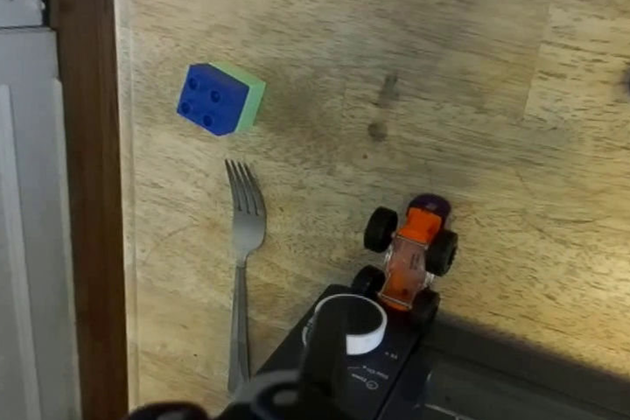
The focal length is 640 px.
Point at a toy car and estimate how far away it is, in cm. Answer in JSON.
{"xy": [417, 246], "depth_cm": 39.6}
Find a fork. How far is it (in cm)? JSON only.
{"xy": [250, 213], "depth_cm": 45.1}
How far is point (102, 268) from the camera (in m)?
1.811
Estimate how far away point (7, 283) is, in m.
1.655
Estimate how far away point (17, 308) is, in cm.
170.6
